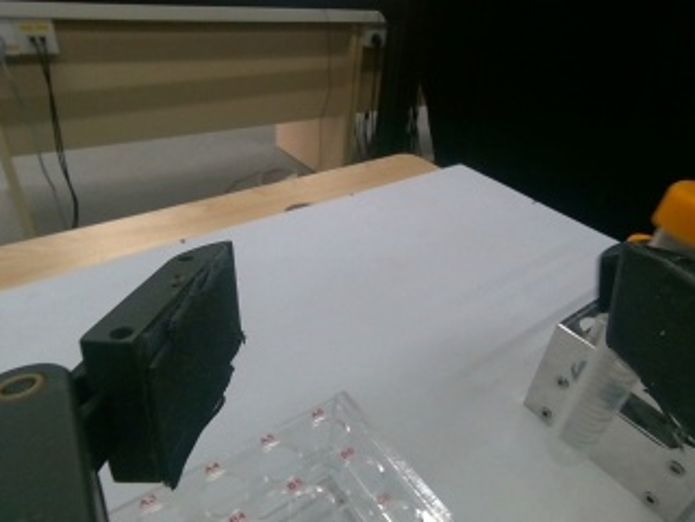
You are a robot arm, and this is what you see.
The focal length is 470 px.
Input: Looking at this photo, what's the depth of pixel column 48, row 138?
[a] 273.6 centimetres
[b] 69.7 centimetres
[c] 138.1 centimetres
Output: c
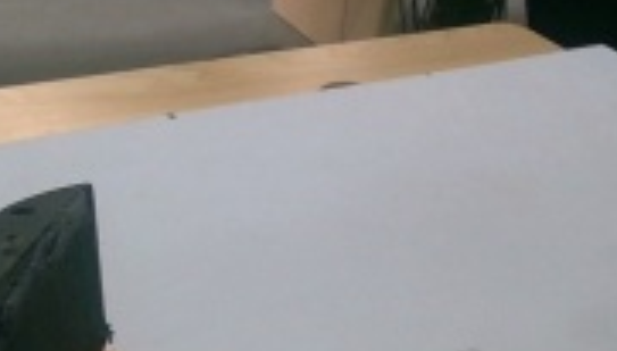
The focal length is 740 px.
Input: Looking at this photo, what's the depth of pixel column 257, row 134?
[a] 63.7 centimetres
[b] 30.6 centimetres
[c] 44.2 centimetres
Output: c
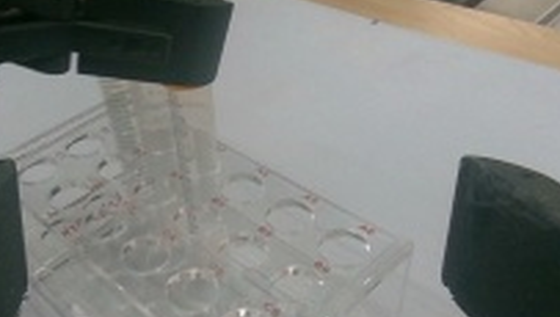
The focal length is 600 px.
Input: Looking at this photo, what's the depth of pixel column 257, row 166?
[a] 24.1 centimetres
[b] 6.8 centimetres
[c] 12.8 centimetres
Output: a
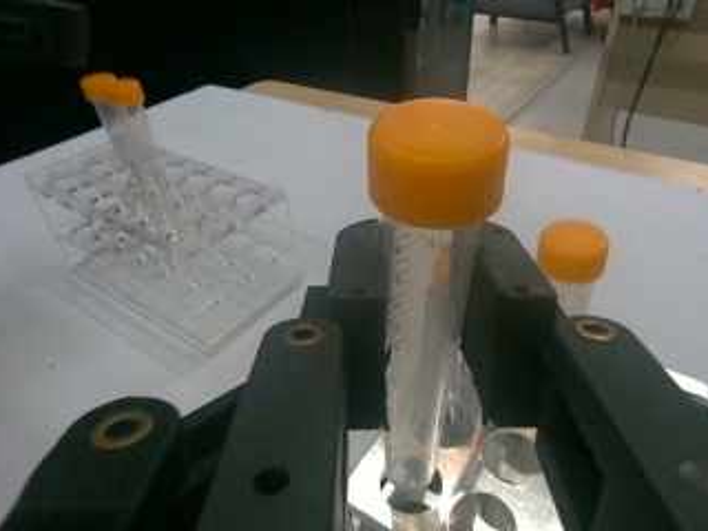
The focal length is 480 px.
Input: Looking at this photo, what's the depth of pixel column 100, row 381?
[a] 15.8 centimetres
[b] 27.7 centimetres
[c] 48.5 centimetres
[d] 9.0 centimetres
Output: b
